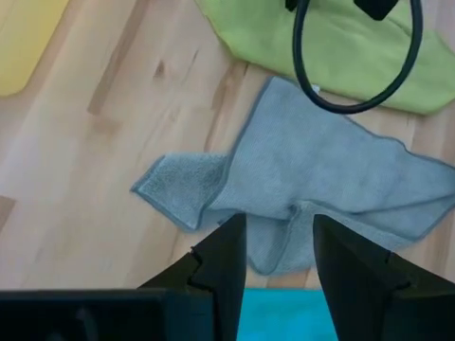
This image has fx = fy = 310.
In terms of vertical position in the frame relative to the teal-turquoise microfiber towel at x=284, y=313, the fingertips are further up.
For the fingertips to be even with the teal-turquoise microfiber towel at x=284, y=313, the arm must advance 14.1 cm.
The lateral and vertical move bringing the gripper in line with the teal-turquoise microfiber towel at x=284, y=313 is 2.1 cm to the right and 17.8 cm down.
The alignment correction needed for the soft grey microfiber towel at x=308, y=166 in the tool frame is 5.0 cm to the right and 5.2 cm down.
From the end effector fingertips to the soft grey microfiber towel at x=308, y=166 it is 23.4 cm.
